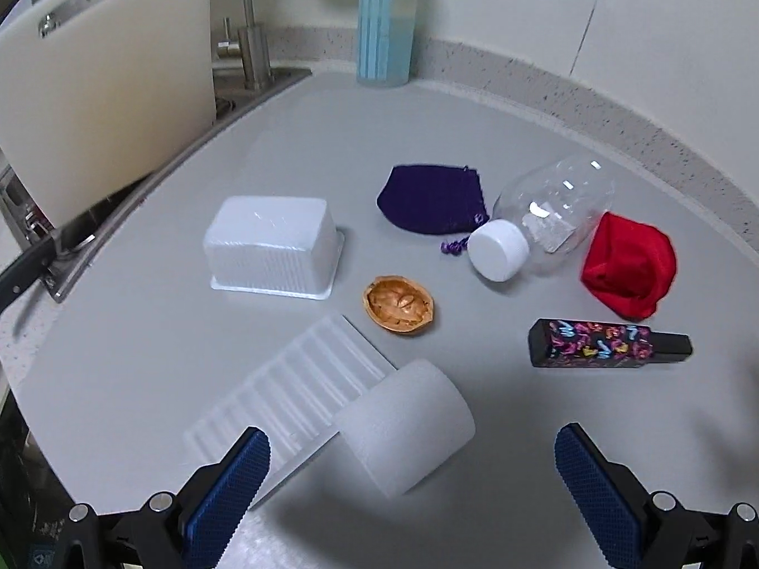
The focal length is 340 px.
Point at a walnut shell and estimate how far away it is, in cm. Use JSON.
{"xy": [402, 305], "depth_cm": 18.4}
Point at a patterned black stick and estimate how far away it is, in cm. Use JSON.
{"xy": [605, 342], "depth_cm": 16.8}
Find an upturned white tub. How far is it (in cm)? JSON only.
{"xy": [270, 246], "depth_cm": 16.0}
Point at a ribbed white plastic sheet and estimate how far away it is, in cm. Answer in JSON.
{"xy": [293, 395], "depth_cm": 16.1}
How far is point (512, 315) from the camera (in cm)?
19.5
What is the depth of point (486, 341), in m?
0.186
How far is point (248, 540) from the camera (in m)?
0.128
